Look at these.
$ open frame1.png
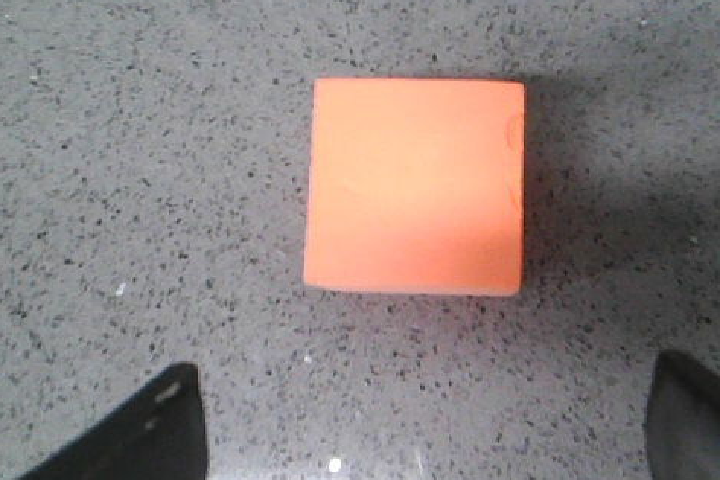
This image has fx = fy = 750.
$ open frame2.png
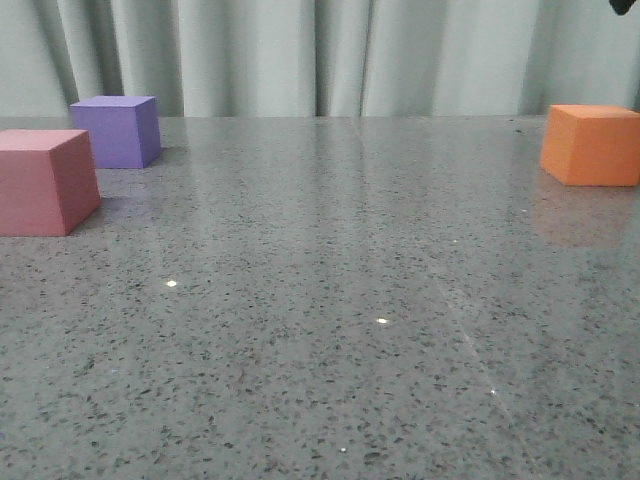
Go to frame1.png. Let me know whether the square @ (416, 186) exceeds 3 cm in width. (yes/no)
yes
